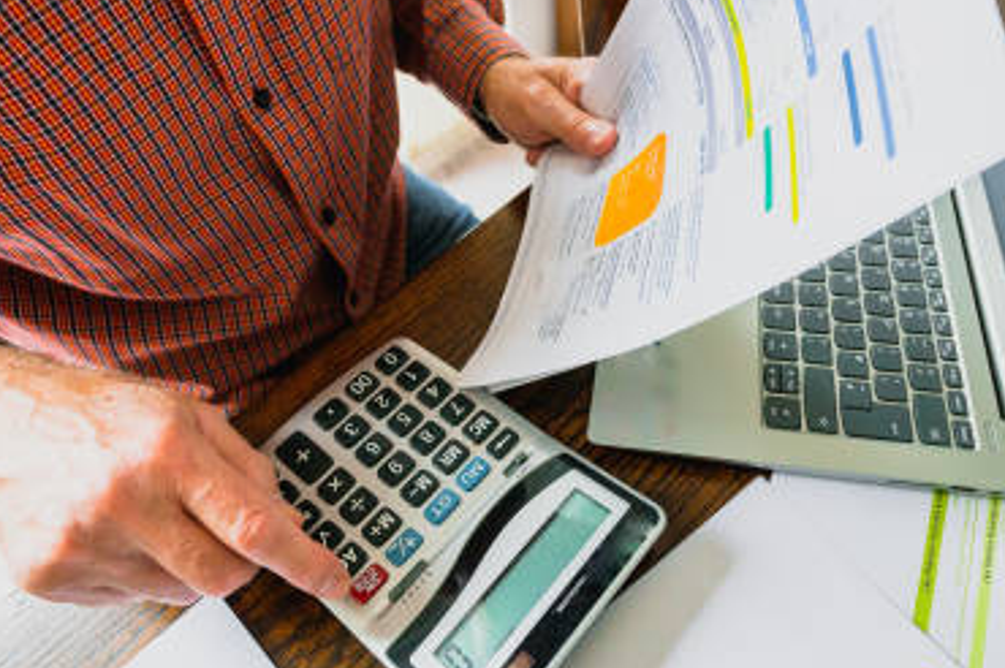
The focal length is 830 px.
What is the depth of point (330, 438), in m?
0.43
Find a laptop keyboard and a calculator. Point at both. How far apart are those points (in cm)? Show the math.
Laptop keyboard: at (867, 346), depth ≈ 44.7 cm
Calculator: at (454, 530), depth ≈ 39.2 cm
Difference in the image plane ≈ 23.3 cm
Depth difference = 44.7 - 39.2 = 5.5 cm
Straight-line distance = √(difference in the image plane² + depth difference²) = √(23.3² + 5.5²) = 23.9 cm
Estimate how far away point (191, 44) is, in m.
0.43
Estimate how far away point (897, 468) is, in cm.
40.7
